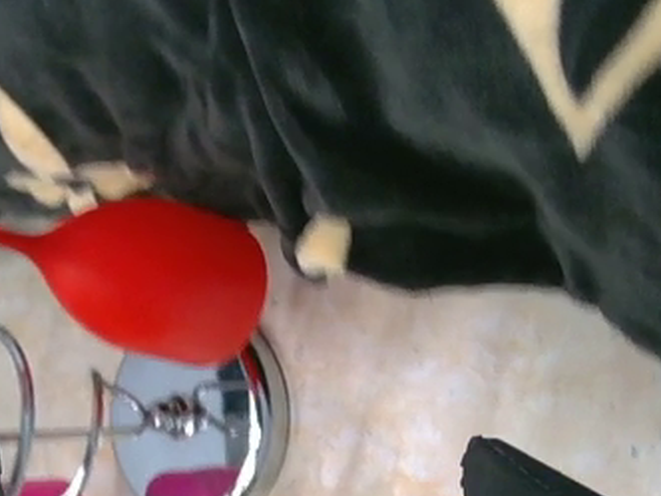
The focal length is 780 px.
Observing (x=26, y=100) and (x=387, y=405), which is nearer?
(x=26, y=100)

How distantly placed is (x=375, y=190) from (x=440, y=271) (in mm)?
51

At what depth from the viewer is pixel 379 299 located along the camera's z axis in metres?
0.449

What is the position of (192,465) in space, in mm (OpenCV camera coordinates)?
(-88, 138, 481)

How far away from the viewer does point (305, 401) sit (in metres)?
0.465

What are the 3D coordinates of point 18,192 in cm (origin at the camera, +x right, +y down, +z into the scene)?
(-20.3, -3.7, 50.0)

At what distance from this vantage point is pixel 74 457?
0.575 meters

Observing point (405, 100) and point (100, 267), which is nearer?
point (405, 100)

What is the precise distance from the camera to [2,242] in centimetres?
31.7

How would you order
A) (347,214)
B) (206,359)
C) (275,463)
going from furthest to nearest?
(275,463)
(206,359)
(347,214)

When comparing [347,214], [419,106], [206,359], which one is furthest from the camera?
[206,359]

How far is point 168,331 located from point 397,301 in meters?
0.141

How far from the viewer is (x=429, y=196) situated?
31.4cm

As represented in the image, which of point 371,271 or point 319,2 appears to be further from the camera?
point 371,271

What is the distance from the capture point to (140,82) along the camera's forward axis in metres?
0.358

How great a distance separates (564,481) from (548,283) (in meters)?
0.239

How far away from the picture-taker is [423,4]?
0.259 m

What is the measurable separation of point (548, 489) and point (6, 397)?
0.614 m

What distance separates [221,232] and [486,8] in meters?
0.183

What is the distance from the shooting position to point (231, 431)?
0.470 meters

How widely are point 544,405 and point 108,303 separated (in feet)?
0.707

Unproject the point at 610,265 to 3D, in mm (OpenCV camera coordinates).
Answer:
(105, 8, 306)

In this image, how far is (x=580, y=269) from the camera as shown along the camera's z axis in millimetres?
329
